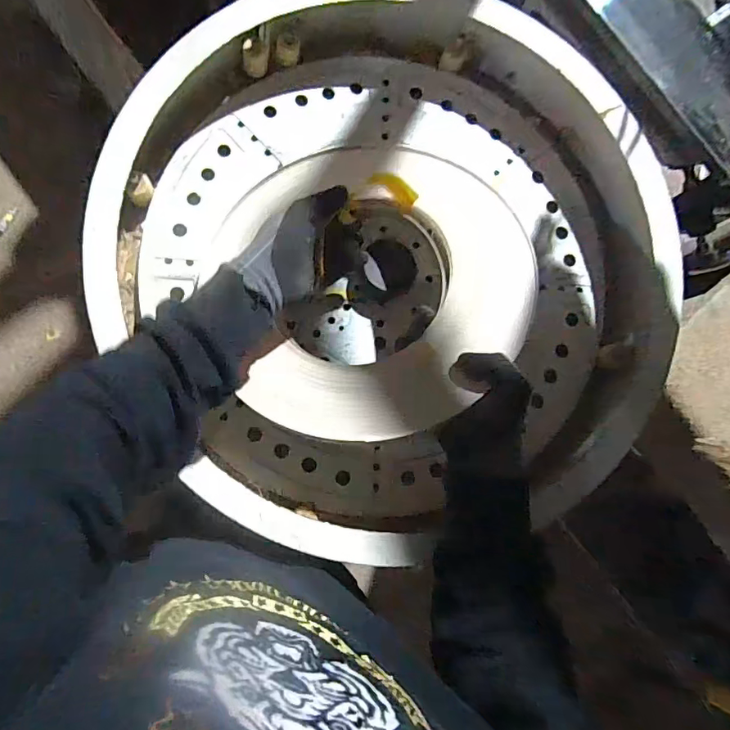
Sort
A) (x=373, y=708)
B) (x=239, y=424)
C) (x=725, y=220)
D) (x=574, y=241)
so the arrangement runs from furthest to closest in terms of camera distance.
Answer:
(x=725, y=220) → (x=574, y=241) → (x=239, y=424) → (x=373, y=708)

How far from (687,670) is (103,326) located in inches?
73.05

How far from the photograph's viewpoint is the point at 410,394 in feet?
1.62

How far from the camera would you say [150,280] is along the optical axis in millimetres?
554

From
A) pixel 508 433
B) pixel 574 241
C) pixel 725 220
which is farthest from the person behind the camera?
pixel 725 220

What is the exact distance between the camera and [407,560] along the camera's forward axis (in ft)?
1.57

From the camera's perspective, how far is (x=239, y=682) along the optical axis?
0.23 meters

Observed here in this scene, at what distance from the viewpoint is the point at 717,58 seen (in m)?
0.76

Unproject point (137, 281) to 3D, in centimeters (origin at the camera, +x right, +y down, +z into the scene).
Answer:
(-28.1, -10.1, 57.1)

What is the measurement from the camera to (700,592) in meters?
1.59

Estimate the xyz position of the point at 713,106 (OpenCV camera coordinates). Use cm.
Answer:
(45.8, -34.3, 74.8)

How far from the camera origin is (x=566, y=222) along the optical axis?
684 millimetres

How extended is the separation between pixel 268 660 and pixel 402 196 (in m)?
0.45

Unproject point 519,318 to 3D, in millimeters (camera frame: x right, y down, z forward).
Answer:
(147, -44, 510)

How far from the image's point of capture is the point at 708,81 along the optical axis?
0.76 metres

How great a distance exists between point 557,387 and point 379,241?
29.6 cm

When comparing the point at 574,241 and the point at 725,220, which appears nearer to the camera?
the point at 574,241

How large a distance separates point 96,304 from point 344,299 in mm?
282

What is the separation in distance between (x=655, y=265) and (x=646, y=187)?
0.09 meters

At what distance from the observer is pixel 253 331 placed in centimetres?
43.5

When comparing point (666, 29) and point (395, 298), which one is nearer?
point (395, 298)

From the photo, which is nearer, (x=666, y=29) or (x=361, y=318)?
(x=361, y=318)

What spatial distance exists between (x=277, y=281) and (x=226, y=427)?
7.84 inches
